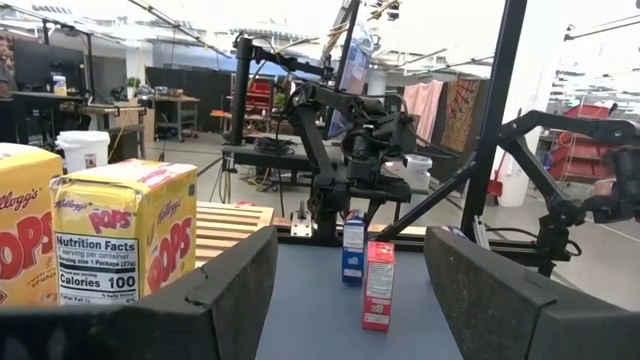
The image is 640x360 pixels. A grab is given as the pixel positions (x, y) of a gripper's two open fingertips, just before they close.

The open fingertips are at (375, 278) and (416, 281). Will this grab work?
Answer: No

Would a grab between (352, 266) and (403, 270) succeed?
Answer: Yes

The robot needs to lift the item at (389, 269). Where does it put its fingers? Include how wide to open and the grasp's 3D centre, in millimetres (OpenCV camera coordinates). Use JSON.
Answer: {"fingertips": [[358, 265], [397, 270]], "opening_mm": 61, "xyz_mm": [86, 132, 503]}

